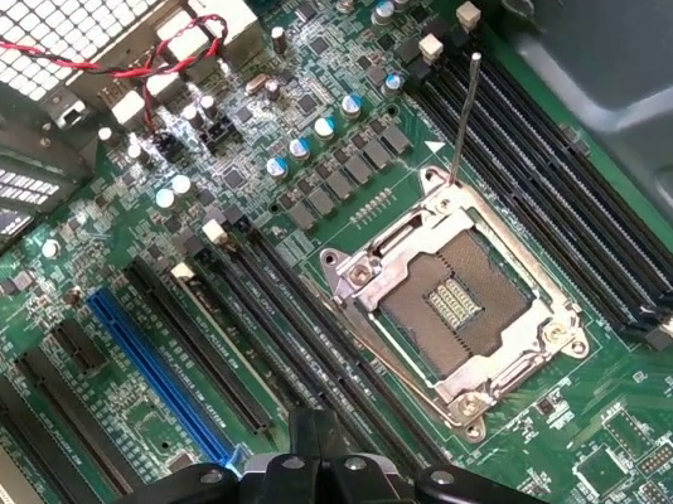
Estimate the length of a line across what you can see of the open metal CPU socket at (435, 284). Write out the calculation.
Real span ~ 8.4 cm
Endpoints: (387, 228), (520, 383)
Span in the image = sqrt((520 - 387)**2 + (383 - 228)**2) = 204 px
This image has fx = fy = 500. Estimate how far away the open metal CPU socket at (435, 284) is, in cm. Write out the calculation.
Distance from the camera = focal length * real span / span in the image = 500 * 8.4 / 204 = 20.6 cm
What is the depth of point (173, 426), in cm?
21.6
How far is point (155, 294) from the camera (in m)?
0.209
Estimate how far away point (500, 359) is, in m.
0.205
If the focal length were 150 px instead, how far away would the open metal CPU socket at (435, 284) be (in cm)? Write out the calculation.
Distance from the camera = focal length * real span / span in the image = 150 * 8.4 / 204 = 6.2 cm
